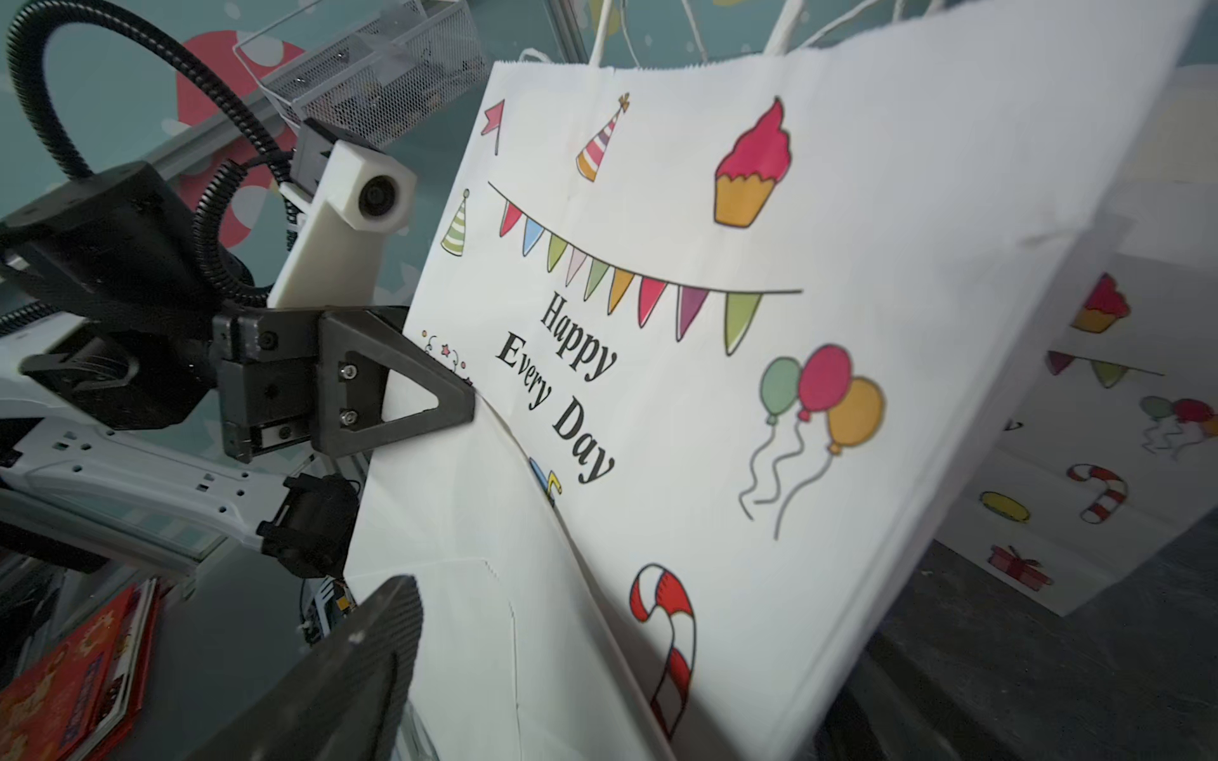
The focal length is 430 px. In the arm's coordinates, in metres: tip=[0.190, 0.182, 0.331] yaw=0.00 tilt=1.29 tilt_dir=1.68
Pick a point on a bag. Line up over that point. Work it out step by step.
Bag: pixel (759, 271)
Spot straight below the gripper: (625, 634)
Error right in the image ≈ 0.050 m
Error up in the image ≈ 0.047 m
Image right, in the arm's axes = (cos(yaw), sin(yaw)) = (cos(0.00), sin(0.00)) = (1.000, 0.000)
Image up, in the arm's axes = (-sin(yaw), cos(yaw)) = (0.000, 1.000)
Move = error right * image right + error up * image up = 0.050 * (1.000, 0.000) + 0.047 * (0.000, 1.000) = (0.050, 0.047) m
Goal = tip + move = (0.190, 0.182) + (0.050, 0.047) = (0.240, 0.229) m
Length of the move = sqrt(0.050^2 + 0.047^2) = 0.069 m
Lined up to begin with (within 0.02 m)? 0.069 >= 0.02, so no
